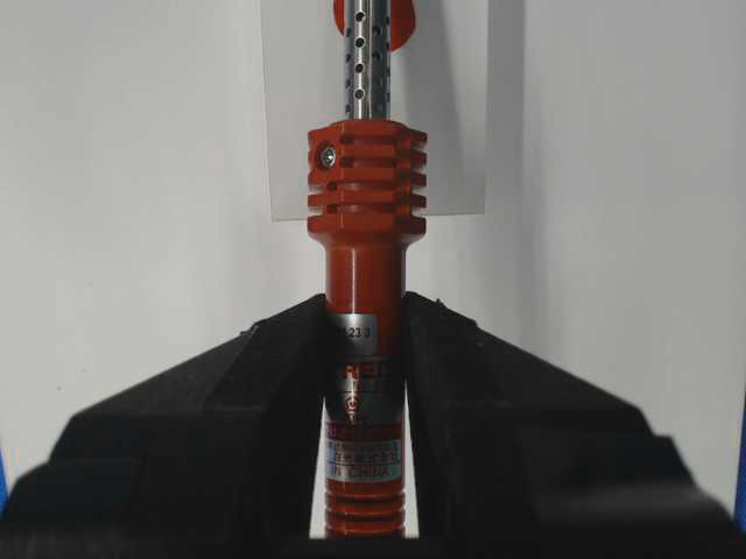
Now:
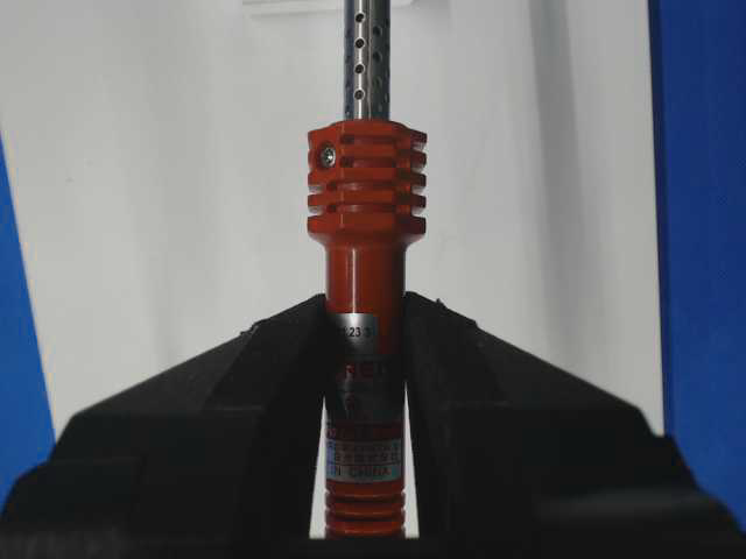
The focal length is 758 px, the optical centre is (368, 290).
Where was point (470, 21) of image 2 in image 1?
[541, 224]
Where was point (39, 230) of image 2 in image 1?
[21, 437]
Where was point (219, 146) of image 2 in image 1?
hidden
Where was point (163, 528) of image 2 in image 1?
on the gripper
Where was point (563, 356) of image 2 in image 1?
out of view
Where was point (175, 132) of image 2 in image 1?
[182, 337]
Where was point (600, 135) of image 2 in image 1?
[686, 358]
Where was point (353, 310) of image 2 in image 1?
moved
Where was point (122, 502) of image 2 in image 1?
on the gripper
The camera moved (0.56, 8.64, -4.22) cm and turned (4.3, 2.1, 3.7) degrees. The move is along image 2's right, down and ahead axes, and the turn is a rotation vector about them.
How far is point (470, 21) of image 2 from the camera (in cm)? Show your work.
Same point in image 1: (541, 224)
Lens distortion: small
With the camera's turn undone = (541, 224) rotated by (-4.3, -2.1, -3.7) degrees = (509, 271)
Parallax in y = 271 - 21 = 250 px
Pixels from centre = 271 - 290 = -19 px
Depth = (focal length · move down - pixels from centre · move ahead) / parallax = (758 · 8.64 - (-19) · (-4.22)) / 250 = (6549.12 - 80.18) / 250 = 6468.94 / 250 = 25.9 cm
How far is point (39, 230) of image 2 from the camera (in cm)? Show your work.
Same point in image 1: (21, 437)
Lens distortion: small
With the camera's turn undone = (21, 437) rotated by (-4.3, -2.1, -3.7) degrees = (-8, 524)
Parallax in y = 524 - 230 = 294 px
Pixels from centre = 524 - 290 = 234 px
Depth = (focal length · move down - pixels from centre · move ahead) / parallax = (758 · 8.64 - 234 · (-4.22)) / 294 = (6549.12 - (-987.48)) / 294 = 7536.6 / 294 = 25.6 cm
